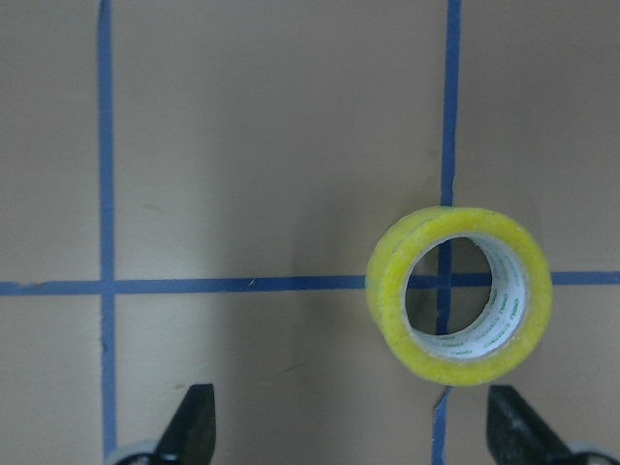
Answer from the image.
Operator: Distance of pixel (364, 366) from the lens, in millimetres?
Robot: 334
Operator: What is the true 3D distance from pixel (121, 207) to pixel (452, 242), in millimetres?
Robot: 240
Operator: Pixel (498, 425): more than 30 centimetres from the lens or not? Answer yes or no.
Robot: No
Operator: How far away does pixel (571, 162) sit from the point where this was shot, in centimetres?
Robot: 33.0
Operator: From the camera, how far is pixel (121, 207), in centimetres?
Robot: 31.7
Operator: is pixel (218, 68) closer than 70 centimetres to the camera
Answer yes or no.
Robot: Yes
